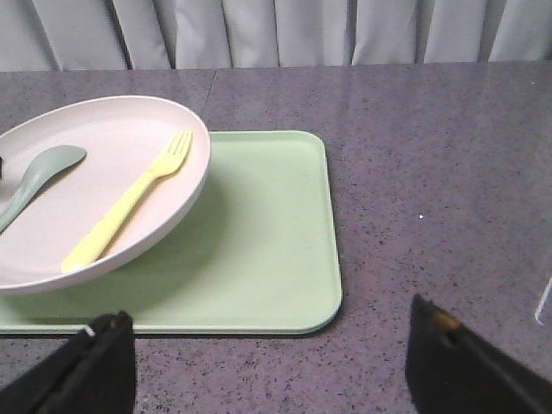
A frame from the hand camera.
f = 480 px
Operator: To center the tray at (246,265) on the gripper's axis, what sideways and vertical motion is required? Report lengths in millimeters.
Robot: 14 mm to the left, 108 mm down
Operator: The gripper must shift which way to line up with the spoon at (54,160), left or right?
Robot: left
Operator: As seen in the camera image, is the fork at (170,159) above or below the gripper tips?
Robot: above
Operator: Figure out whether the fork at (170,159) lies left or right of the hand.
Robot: left
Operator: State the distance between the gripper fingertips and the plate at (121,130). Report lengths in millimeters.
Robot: about 419 mm
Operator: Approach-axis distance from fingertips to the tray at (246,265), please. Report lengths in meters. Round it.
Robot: about 0.26 m
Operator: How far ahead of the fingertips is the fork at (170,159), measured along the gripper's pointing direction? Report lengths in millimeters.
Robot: about 341 mm
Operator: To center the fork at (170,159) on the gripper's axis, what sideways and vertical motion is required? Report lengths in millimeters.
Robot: 87 mm to the left, 41 mm down
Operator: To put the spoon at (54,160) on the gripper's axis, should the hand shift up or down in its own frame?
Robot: down
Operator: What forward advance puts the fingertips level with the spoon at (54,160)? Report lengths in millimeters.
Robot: about 365 mm
